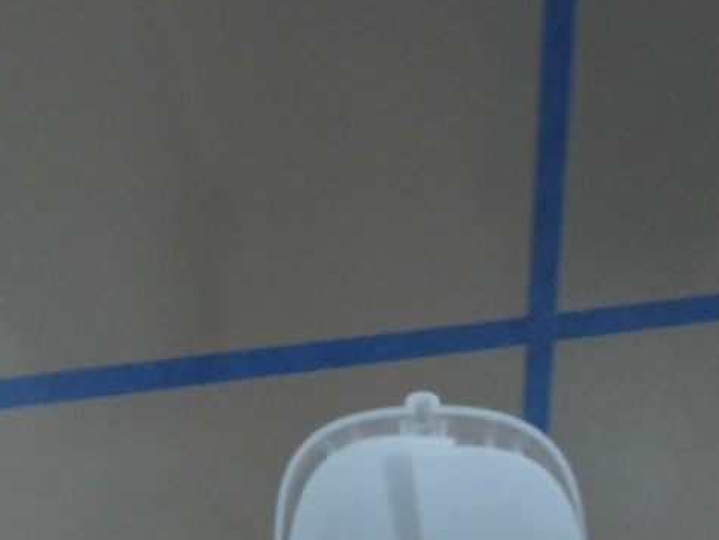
(1) How far is the point at <471, 38> from where the picture was taken?
Solution: I'd say 8.2 inches.
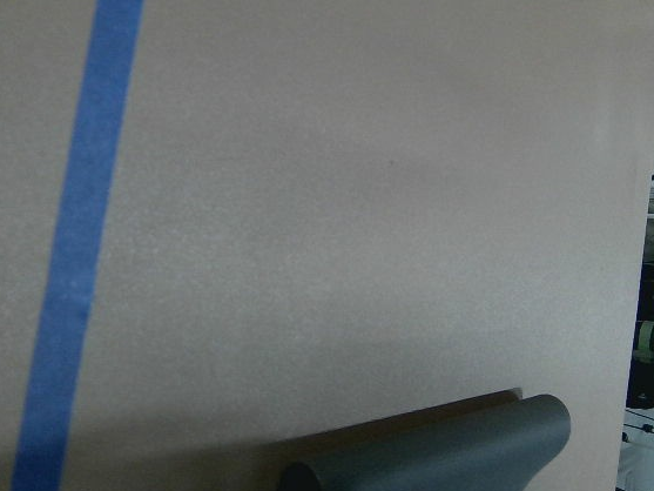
(2) How far is the point at <641, 189> from where the picture was taken?
Solution: I'd say 15.7 inches.
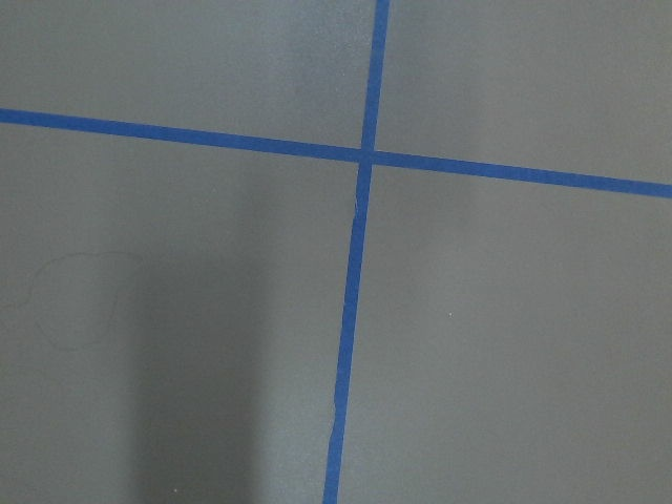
(3) How far is the point at <515, 463> from where the picture was taken?
Solution: I'd say 14.1 inches.
